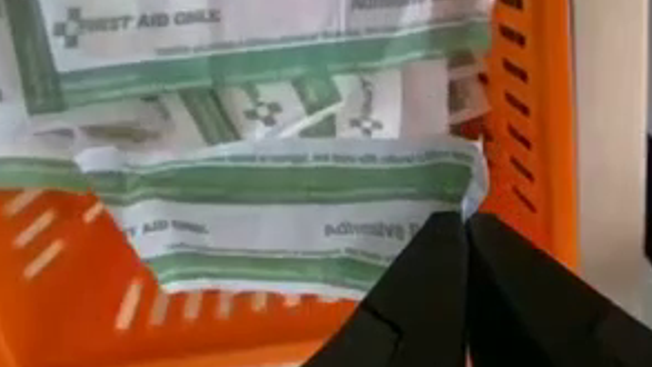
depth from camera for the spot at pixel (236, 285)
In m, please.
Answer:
0.149 m
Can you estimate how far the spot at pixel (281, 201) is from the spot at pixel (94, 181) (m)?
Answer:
0.035 m
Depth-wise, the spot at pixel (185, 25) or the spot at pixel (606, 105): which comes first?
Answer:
the spot at pixel (185, 25)
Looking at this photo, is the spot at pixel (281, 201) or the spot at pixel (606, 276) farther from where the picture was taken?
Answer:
the spot at pixel (606, 276)
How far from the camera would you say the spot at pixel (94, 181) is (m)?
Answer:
0.140 m
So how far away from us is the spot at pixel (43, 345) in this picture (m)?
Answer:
0.149 m
